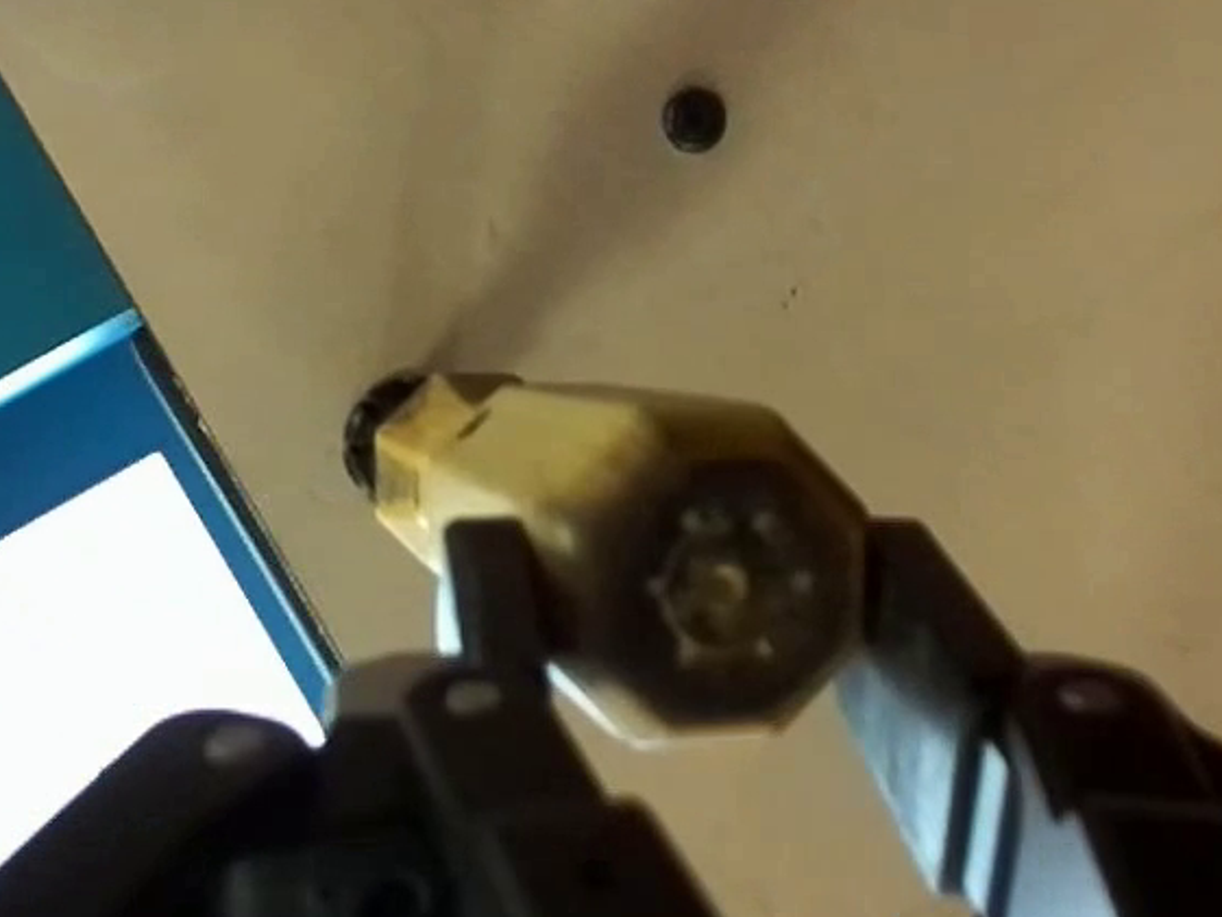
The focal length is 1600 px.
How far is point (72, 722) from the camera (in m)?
3.23
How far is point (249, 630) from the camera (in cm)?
324.3
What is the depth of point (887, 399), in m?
0.34
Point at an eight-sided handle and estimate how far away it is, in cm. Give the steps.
Pixel: (595, 467)
Edges: (586, 713), (620, 388)
Span in the image = √((620 - 586)² + (713 - 388)²) = 327 px
Physical span ≈ 3.5 cm
Depth = focal length · physical span / span in the image = 1600 · 3.5 / 327 = 17.1 cm
